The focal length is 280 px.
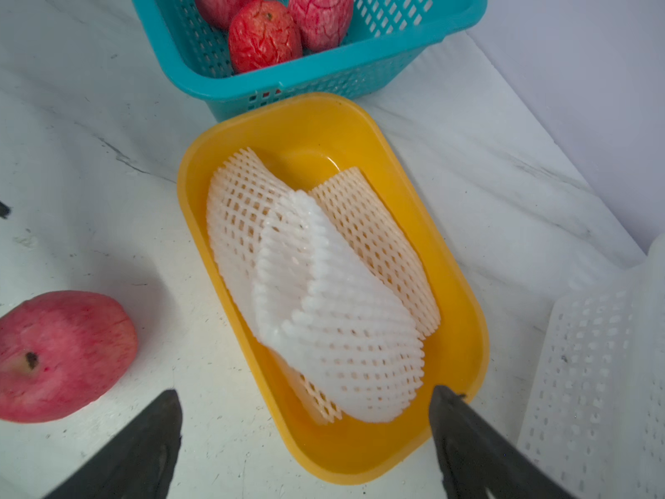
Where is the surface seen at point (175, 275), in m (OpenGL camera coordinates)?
(-0.135, -0.021, -0.226)

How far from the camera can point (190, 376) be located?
0.703 feet

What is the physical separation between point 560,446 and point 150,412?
0.290 metres

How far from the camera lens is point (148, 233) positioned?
0.742 ft

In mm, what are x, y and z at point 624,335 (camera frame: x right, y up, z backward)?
(209, -58, -228)

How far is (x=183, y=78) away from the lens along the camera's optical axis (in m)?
0.154

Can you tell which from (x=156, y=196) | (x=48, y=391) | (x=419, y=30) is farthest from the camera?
(x=156, y=196)

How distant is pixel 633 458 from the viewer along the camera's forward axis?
7.14 inches

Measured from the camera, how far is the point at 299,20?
269 millimetres

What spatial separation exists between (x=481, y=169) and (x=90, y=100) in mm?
411

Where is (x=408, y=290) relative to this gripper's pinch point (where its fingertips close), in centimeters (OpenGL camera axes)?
(6.6, 2.0, -12.4)

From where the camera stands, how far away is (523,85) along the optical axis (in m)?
0.398

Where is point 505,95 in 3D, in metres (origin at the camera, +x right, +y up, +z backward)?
(0.216, 0.182, -0.377)

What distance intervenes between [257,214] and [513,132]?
0.350m

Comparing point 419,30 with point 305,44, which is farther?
point 305,44

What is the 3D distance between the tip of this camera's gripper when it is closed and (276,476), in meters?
0.173

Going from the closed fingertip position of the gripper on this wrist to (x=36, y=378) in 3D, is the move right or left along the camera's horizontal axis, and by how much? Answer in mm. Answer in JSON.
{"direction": "left", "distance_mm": 152}

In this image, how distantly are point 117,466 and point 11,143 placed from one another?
0.301 metres

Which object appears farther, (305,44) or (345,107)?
(305,44)

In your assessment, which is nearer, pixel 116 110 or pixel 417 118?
pixel 116 110

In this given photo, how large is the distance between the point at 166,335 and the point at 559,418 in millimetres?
322

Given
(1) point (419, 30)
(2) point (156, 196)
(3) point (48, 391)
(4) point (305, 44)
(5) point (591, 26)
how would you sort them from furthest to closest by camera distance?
1. (5) point (591, 26)
2. (4) point (305, 44)
3. (2) point (156, 196)
4. (1) point (419, 30)
5. (3) point (48, 391)

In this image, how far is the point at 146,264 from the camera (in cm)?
22.1

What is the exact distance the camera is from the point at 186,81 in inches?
6.07

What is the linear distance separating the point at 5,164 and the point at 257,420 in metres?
0.291

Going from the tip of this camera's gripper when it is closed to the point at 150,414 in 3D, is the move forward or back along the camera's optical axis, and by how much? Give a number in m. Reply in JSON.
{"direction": "back", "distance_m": 0.020}

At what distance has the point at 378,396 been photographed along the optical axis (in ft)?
0.488
